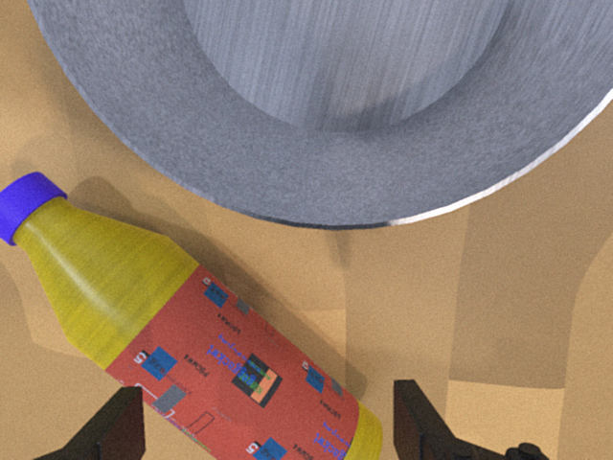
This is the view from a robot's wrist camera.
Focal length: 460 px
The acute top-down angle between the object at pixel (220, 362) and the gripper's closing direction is 43°.
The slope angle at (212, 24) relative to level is 0°.
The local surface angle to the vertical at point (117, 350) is 86°.
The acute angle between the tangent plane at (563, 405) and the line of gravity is 90°.
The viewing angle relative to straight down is 18°.
